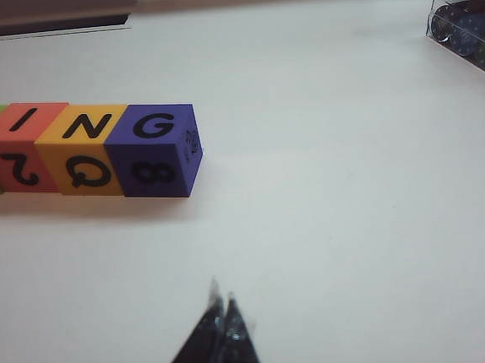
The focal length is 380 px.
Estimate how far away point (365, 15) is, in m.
0.566
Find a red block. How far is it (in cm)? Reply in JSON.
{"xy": [12, 155], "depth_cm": 29.9}
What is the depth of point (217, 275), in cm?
24.6
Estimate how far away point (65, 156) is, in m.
0.294
